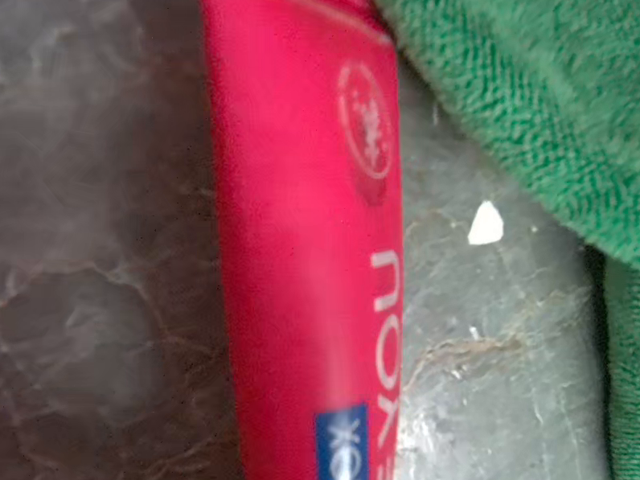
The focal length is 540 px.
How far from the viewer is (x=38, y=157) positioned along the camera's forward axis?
0.275 ft

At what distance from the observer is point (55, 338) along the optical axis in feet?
0.279

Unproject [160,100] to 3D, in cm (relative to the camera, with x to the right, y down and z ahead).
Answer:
(-2.5, -2.0, 9.0)

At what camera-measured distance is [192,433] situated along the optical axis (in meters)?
0.093

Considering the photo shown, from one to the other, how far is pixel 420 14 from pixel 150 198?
0.166ft

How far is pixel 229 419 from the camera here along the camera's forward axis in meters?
0.096

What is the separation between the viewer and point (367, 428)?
7.2 centimetres

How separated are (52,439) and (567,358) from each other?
110mm

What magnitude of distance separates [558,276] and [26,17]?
0.364ft

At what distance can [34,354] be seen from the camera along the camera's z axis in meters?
0.084

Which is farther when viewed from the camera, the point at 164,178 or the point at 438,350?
the point at 438,350

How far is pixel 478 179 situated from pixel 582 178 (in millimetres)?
23

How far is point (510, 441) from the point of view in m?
0.121

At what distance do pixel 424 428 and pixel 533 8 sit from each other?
7.6 centimetres

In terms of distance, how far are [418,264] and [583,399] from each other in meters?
0.058

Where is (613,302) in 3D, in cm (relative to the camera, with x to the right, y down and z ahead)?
(6.6, 1.4, 12.1)

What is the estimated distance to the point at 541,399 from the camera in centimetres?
12.4

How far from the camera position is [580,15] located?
0.098 metres

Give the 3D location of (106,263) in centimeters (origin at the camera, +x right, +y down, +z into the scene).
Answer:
(-3.4, 0.4, 8.8)
